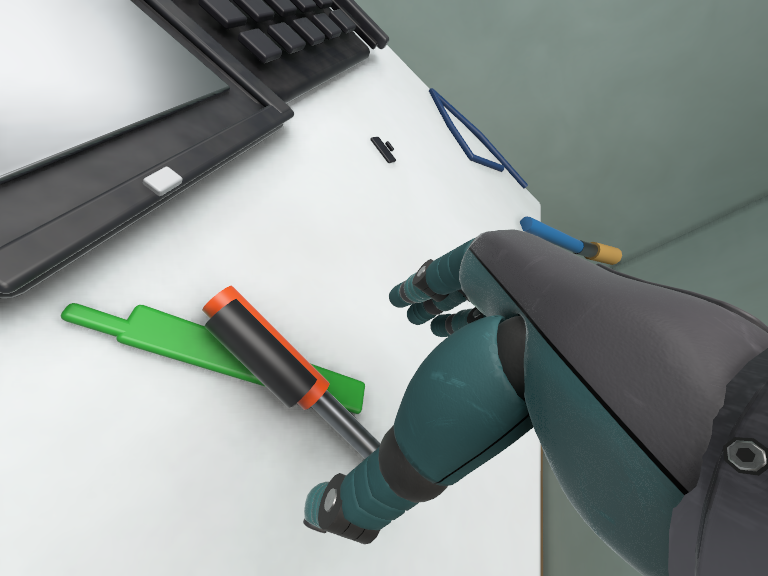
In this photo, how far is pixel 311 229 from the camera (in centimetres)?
35.1

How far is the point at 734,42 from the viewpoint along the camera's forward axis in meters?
1.266

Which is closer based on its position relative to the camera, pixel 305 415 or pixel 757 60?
pixel 305 415

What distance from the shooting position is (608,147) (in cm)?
161.2

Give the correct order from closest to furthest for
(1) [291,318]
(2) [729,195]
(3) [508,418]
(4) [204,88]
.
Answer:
(3) [508,418] < (1) [291,318] < (4) [204,88] < (2) [729,195]

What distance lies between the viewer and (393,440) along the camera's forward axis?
0.099 m

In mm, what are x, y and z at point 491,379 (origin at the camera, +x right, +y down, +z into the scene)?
(24, 21, 77)

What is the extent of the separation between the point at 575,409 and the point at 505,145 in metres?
1.943

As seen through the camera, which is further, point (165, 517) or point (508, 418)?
point (165, 517)

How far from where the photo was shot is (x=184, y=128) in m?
0.291

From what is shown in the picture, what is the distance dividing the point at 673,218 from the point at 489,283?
2.194 m

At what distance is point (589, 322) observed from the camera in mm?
63

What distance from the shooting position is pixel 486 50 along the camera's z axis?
151.6 cm

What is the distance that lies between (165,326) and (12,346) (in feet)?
0.231

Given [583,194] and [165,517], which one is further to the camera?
[583,194]

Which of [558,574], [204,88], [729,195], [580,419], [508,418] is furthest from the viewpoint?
[729,195]

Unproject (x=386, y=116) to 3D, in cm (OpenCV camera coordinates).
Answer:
(0.4, -28.1, 55.9)

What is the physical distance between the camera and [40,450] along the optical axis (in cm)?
17.4

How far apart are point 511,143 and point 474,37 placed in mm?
502

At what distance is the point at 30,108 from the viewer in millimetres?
220

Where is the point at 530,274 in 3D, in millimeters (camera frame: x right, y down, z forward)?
(37, -3, 87)

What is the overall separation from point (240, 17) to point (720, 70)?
183.2 cm

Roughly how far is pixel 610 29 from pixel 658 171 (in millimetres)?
673
